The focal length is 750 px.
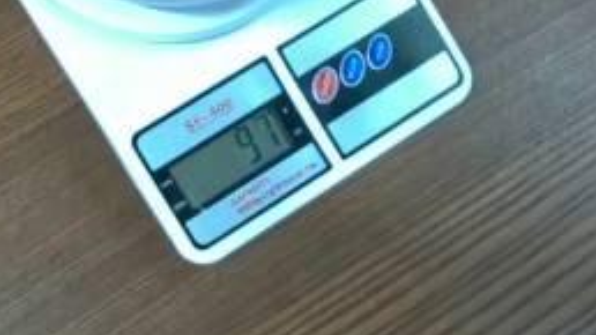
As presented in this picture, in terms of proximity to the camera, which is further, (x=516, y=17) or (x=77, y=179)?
(x=516, y=17)

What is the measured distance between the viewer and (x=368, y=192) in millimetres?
344

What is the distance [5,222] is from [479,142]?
0.216 meters

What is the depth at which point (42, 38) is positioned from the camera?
321mm

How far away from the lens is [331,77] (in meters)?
0.326

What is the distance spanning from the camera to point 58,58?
0.298m

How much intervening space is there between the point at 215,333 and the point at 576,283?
16.7cm

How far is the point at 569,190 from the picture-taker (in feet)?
1.203

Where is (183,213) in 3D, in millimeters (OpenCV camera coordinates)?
(-47, 19, 304)

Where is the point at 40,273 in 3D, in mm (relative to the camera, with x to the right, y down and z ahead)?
(-109, 45, 304)

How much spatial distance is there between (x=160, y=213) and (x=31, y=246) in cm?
5.8

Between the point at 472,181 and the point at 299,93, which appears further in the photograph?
the point at 472,181

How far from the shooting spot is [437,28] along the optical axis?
1.121ft

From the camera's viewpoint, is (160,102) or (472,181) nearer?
(160,102)

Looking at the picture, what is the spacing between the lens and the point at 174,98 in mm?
306

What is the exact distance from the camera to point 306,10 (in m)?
0.325

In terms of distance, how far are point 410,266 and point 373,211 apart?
30 mm

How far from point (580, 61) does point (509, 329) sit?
0.133 m

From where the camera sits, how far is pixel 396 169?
34.9 centimetres

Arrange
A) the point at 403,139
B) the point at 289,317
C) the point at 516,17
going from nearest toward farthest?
the point at 289,317, the point at 403,139, the point at 516,17

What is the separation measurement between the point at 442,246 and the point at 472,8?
0.375 feet

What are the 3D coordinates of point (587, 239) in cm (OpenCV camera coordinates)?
(13.2, 3.3, 36.5)

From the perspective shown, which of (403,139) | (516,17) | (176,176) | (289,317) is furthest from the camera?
(516,17)
